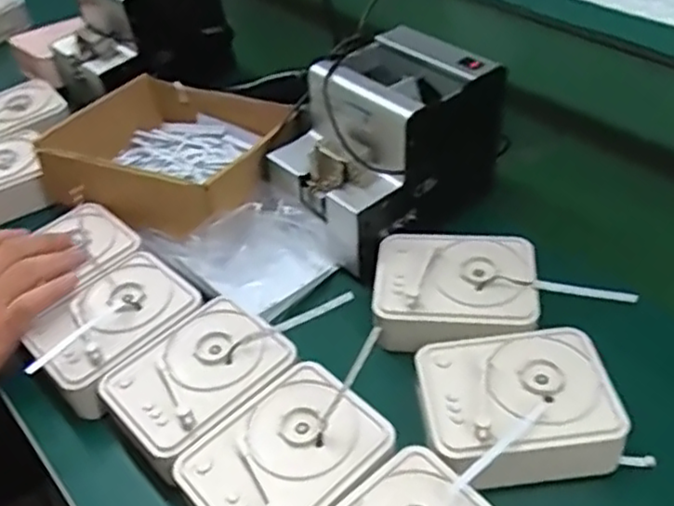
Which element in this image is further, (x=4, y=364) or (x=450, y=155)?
(x=450, y=155)

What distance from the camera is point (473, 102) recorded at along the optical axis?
586mm

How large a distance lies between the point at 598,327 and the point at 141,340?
42.7 cm

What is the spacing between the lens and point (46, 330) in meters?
0.550

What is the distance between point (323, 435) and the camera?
0.455 meters

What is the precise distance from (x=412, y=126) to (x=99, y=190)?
0.306 meters

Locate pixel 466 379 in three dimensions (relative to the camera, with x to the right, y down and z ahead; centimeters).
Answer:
(9.0, 8.7, 47.3)

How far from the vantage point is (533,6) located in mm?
990

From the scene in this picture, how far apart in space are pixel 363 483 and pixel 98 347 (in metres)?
0.230

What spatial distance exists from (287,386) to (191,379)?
0.074 meters

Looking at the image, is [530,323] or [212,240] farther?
[212,240]

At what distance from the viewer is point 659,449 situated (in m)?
0.641

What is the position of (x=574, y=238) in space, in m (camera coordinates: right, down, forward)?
(0.237, -0.014, 0.682)

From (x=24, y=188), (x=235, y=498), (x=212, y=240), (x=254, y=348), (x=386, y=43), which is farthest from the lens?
(x=24, y=188)

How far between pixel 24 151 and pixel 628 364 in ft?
2.181

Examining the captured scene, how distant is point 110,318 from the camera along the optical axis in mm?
544

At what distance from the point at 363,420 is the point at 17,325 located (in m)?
0.290

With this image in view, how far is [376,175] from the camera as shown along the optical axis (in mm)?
579

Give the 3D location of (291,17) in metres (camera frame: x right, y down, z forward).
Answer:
(-0.101, -0.522, 1.508)

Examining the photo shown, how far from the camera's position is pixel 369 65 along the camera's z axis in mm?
658

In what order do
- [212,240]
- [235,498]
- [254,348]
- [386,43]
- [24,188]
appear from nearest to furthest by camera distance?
[235,498]
[254,348]
[212,240]
[386,43]
[24,188]

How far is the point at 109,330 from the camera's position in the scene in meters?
0.535

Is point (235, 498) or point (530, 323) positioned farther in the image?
point (530, 323)
